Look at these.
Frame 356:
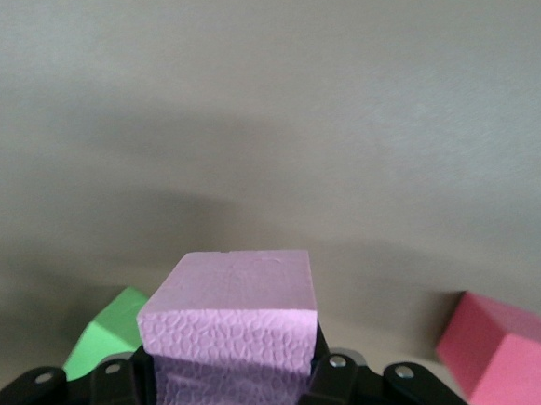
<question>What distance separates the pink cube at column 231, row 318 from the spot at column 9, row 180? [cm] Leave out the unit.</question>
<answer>29.2</answer>
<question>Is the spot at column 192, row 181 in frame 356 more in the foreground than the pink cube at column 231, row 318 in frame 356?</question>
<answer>nope</answer>
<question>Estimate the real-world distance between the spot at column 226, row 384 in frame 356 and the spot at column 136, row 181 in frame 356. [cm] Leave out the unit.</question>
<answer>21.6</answer>
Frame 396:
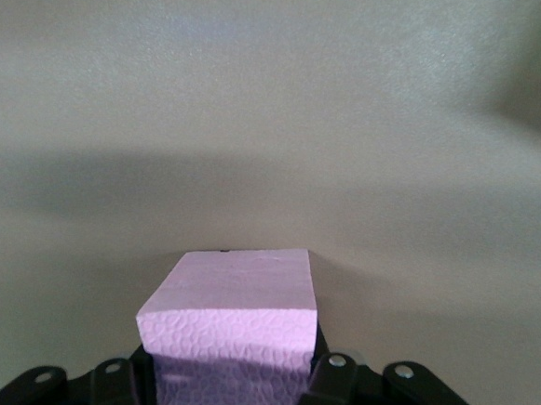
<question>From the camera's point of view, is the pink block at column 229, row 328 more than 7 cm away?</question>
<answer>yep</answer>
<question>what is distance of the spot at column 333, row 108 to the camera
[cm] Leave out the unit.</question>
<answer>16.0</answer>
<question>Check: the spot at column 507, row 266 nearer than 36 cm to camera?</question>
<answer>yep</answer>
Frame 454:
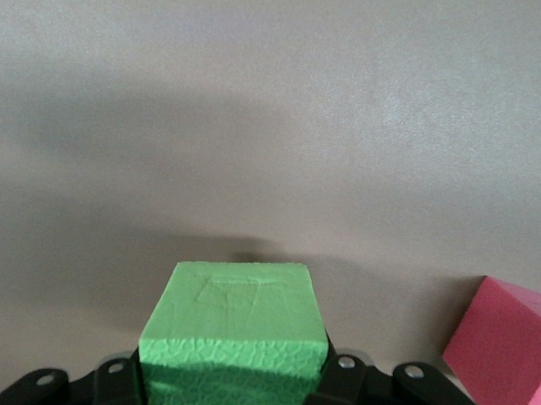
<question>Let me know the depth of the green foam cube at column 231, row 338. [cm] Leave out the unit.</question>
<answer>11.6</answer>
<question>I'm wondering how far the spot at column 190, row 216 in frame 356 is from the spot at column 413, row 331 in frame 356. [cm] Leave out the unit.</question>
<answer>21.1</answer>
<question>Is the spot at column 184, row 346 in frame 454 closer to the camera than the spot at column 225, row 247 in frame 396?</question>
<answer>yep</answer>
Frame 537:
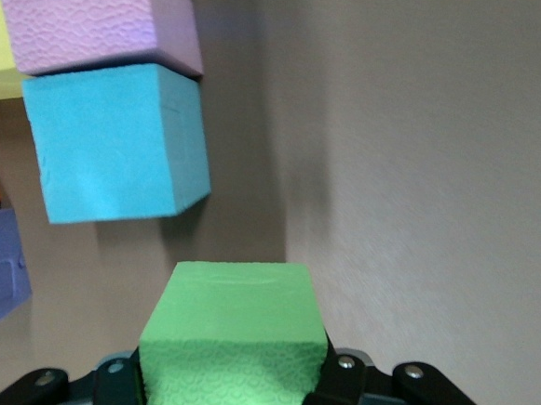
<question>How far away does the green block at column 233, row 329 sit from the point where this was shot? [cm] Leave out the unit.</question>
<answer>12.0</answer>
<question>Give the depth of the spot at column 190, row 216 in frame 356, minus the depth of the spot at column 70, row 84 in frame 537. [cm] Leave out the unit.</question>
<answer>16.0</answer>
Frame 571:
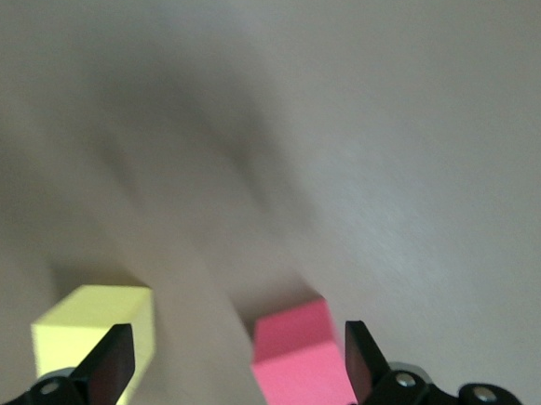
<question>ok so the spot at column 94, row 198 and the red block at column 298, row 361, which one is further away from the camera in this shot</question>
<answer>spot at column 94, row 198</answer>
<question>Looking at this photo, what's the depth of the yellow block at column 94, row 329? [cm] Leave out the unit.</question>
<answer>23.7</answer>
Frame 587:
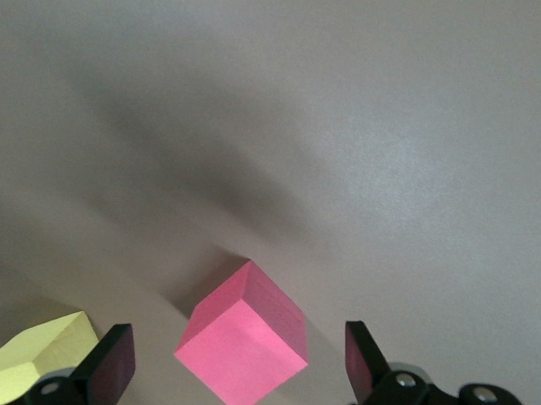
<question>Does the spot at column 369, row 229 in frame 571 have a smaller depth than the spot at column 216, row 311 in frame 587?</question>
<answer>nope</answer>
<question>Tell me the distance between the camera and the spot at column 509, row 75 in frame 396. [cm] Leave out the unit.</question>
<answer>15.1</answer>
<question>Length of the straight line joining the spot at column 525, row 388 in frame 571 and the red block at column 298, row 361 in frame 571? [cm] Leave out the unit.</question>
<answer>21.0</answer>
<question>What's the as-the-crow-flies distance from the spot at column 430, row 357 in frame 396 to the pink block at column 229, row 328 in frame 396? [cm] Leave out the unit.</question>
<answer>12.1</answer>
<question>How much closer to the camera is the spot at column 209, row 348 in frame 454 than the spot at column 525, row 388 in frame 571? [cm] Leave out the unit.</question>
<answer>18.8</answer>
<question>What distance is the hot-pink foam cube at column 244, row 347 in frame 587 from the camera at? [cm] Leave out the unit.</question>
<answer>21.8</answer>
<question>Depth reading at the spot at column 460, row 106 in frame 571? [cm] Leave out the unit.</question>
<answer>26.0</answer>
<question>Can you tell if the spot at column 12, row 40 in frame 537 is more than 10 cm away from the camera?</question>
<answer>yep</answer>
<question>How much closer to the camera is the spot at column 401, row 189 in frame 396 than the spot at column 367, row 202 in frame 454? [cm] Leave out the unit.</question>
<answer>3.7</answer>
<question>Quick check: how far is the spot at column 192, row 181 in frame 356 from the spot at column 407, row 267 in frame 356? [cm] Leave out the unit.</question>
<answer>18.9</answer>
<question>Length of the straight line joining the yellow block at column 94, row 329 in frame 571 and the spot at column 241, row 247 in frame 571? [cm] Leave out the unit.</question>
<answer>11.7</answer>
